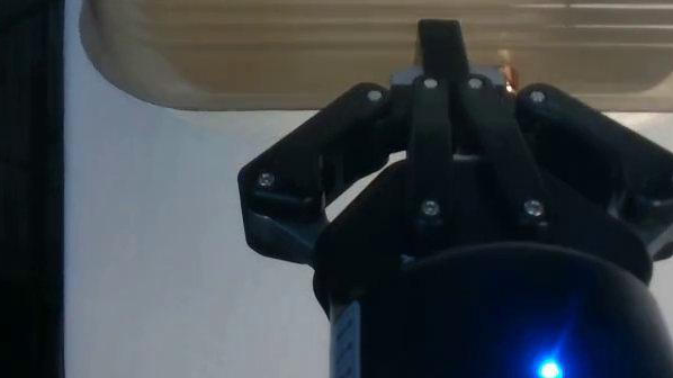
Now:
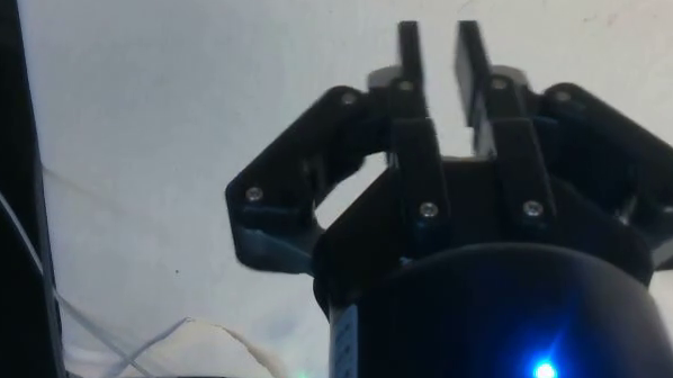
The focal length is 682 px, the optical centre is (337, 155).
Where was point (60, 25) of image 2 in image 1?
[97, 298]
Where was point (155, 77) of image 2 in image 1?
[169, 335]
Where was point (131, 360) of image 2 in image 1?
out of view
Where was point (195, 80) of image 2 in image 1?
[201, 337]
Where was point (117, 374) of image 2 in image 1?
out of view
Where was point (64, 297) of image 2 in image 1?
out of view
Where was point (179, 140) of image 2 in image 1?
out of view
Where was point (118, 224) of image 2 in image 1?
out of view
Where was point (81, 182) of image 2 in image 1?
out of view
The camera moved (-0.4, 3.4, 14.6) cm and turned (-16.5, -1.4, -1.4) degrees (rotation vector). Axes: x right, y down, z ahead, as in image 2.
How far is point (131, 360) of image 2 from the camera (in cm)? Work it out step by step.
In image 1: out of view, so can't triangulate
Depth by eye ≈ 78.3 cm
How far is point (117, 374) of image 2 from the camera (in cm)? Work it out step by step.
In image 1: out of view, so can't triangulate
Depth by eye ≈ 80.9 cm
